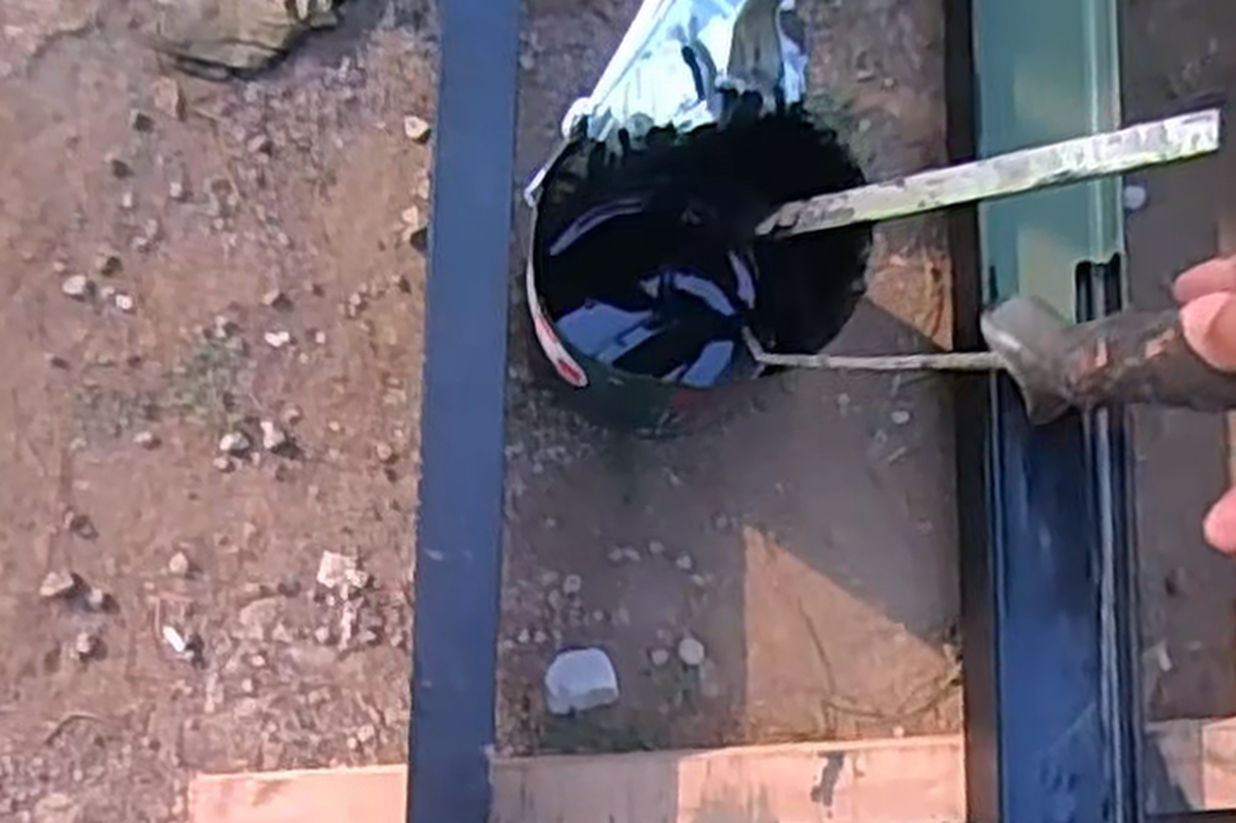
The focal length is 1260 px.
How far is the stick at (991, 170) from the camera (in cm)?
67.5
